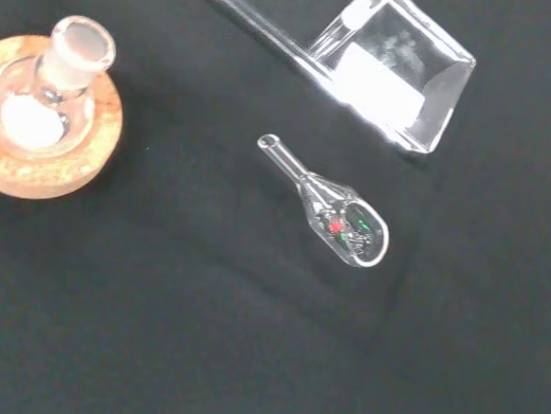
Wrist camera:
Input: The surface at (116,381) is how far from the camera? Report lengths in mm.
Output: Around 346 millimeters.
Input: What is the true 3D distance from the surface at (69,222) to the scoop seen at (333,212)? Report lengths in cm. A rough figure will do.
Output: My estimate is 15 centimeters.
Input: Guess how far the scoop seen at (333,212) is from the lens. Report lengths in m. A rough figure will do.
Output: About 0.40 meters from the camera.
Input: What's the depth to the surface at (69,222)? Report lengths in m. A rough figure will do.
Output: That's 0.35 meters.
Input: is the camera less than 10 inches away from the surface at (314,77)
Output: nope
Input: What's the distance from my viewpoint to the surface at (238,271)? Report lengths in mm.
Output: The depth is 385 millimeters.
